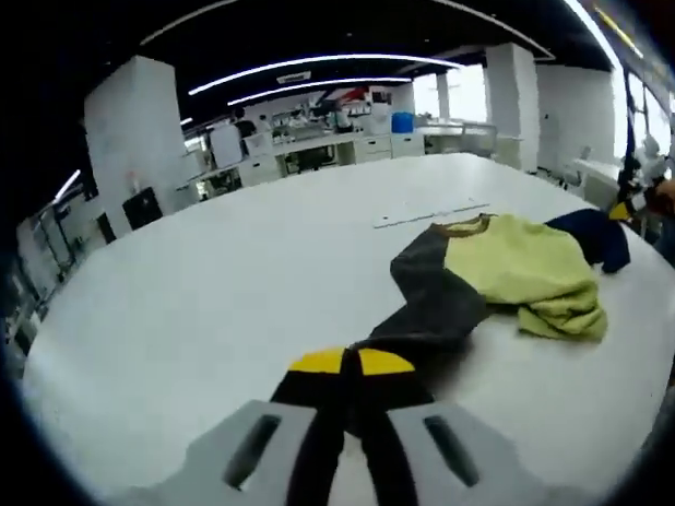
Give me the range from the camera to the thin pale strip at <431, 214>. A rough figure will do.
45cm
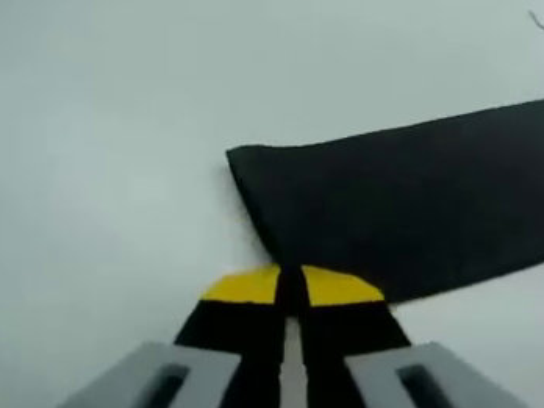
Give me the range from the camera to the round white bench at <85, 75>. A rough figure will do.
21cm
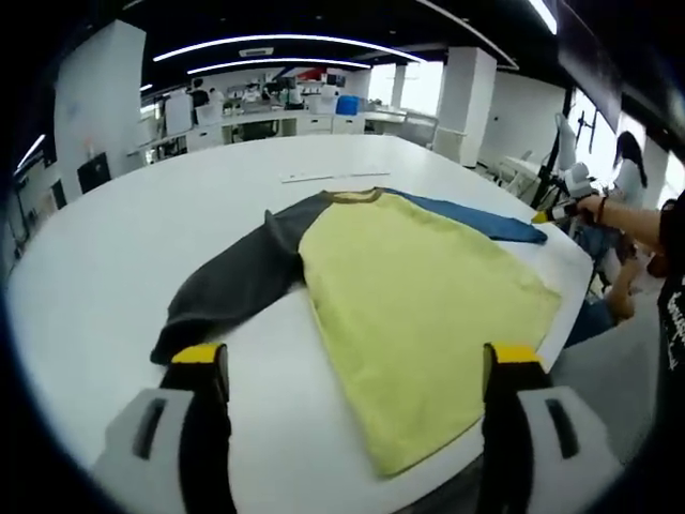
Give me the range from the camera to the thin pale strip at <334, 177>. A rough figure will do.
54cm
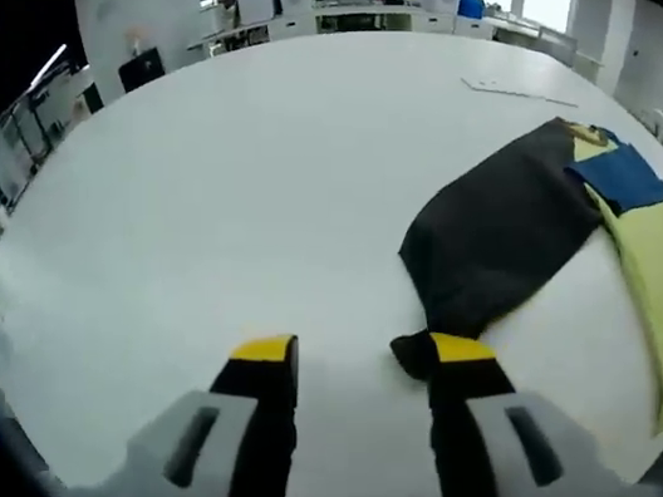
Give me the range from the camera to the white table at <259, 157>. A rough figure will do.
26cm
